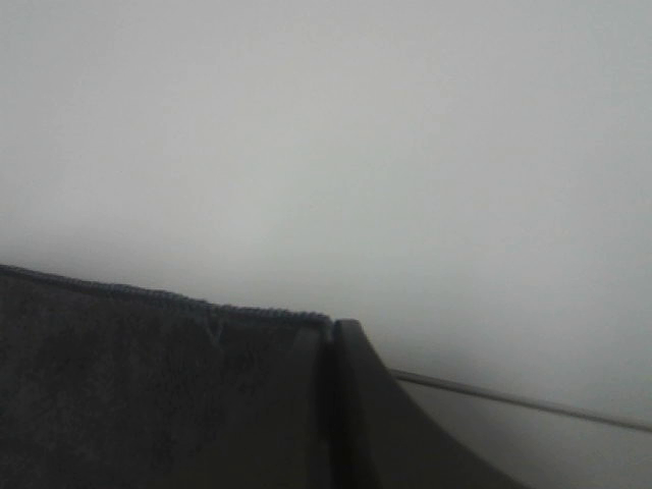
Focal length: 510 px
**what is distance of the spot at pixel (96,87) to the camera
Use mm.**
~336 mm

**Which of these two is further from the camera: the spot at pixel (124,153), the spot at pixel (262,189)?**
the spot at pixel (124,153)

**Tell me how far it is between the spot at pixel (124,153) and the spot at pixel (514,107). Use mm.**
~203 mm

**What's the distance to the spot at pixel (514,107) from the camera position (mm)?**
~222 mm

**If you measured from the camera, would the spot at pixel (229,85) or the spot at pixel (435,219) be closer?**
the spot at pixel (435,219)

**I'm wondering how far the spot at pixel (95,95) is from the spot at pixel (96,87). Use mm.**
~9 mm

